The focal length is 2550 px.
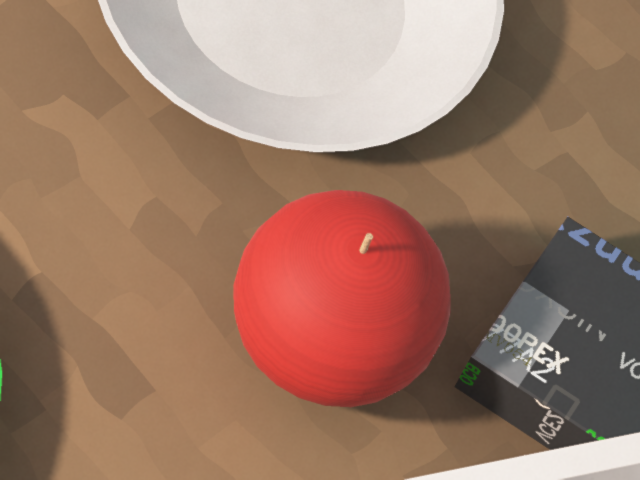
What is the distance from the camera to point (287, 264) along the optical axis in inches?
34.62

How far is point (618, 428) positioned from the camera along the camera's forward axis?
917 millimetres

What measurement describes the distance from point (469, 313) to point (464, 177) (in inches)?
2.34

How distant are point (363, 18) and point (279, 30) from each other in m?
0.035

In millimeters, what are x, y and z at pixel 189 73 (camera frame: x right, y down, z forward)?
(-50, -63, 972)

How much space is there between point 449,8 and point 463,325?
13.5 centimetres

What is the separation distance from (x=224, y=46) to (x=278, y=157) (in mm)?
51

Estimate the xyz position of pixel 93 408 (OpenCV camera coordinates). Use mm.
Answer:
(-81, 60, 910)

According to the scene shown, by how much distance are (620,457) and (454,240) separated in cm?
23.7

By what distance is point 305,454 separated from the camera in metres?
0.917

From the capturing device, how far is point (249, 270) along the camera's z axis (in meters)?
0.892

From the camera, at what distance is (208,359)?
3.045 feet

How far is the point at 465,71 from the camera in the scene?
38.85 inches

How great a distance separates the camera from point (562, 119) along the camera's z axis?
39.77 inches

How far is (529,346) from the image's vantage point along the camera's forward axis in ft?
3.038

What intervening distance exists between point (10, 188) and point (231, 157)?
0.282ft

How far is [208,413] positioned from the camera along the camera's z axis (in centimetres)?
91.8

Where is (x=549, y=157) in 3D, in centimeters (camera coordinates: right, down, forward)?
(9.0, -3.2, 100.0)
